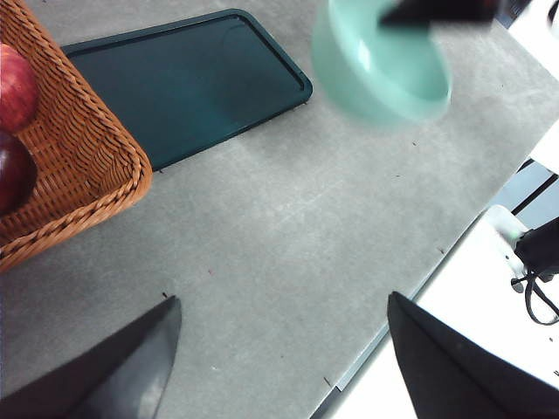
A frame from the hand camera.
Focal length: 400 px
Input: Report the distance the dark tray @ (x=183, y=84) lies ahead of the fingertips along the gripper's heading. Round it. Don't use digits.
Output: thirty-six centimetres
Input: Relative to the gripper's current aim, how far over and up or down is the dark tray @ (x=183, y=84)? Round it. Don't use digits.
Output: left twelve centimetres; up five centimetres
